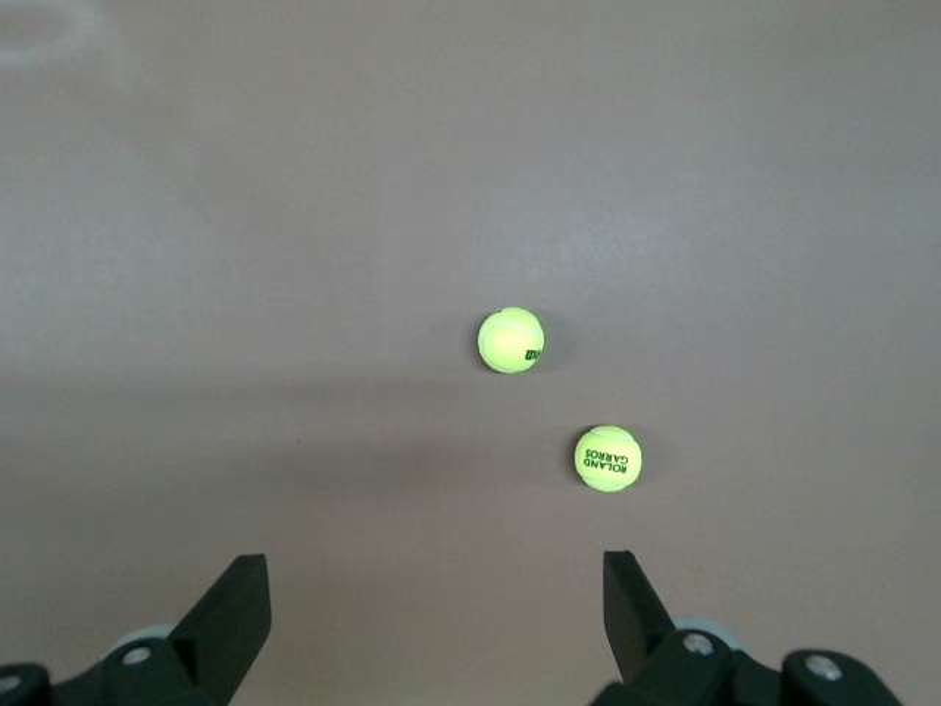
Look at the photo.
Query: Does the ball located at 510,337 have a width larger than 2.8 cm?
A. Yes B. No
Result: A
